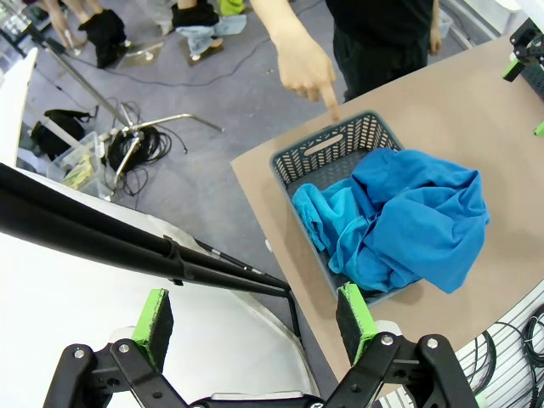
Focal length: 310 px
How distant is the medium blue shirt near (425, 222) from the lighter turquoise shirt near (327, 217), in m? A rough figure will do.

About 0.19 m.

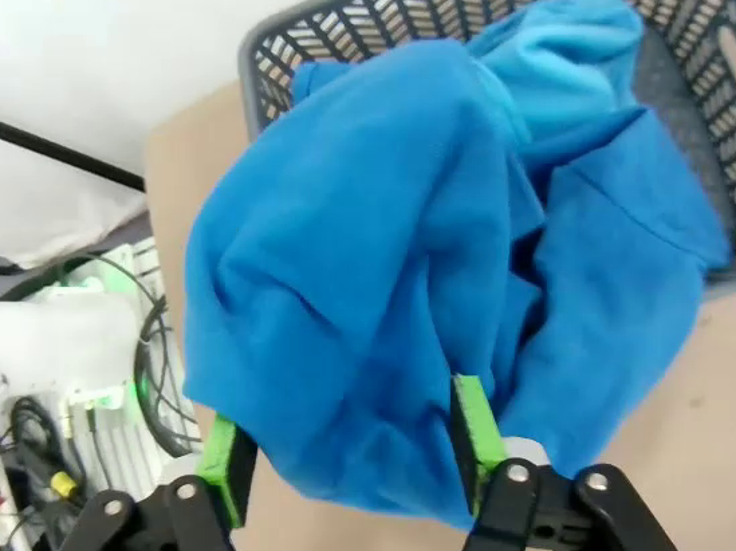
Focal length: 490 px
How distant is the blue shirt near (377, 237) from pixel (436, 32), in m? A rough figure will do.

About 0.23 m.

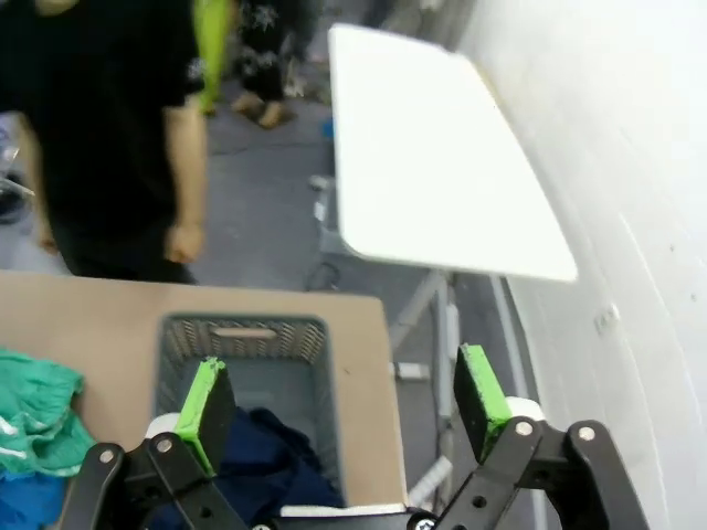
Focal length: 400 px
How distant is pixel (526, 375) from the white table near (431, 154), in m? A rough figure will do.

About 1.22 m.

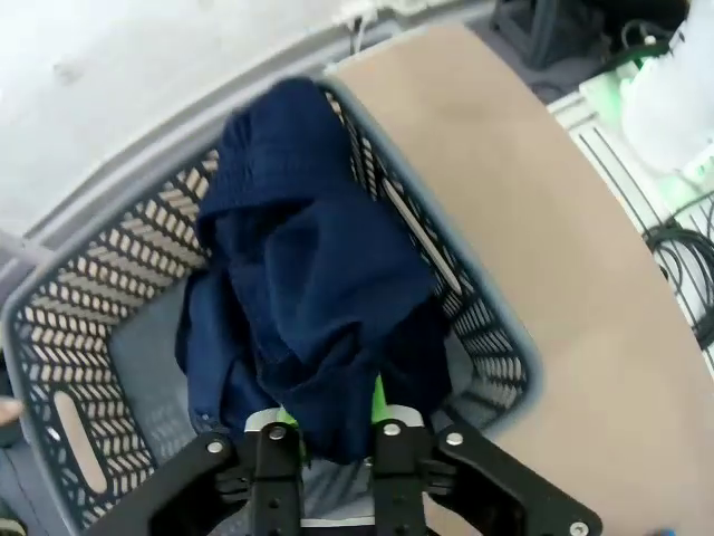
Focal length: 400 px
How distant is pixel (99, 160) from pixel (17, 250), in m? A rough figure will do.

About 1.03 m.

